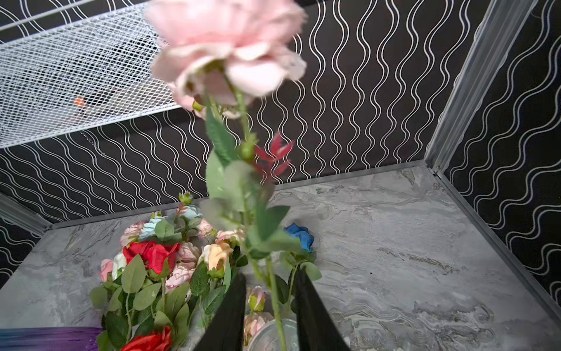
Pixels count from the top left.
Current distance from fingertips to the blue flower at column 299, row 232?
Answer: 30.1 centimeters.
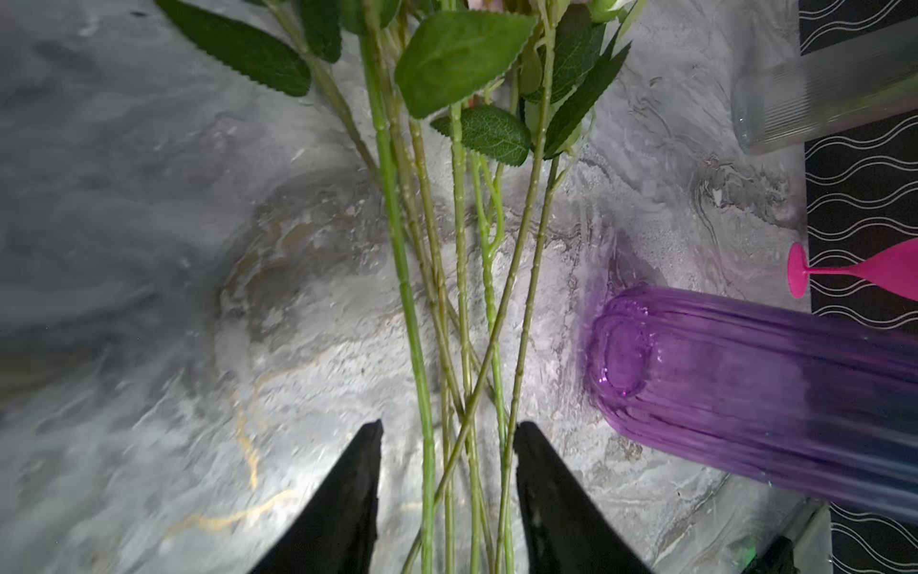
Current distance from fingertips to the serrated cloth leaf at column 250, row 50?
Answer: 15.4 centimeters.
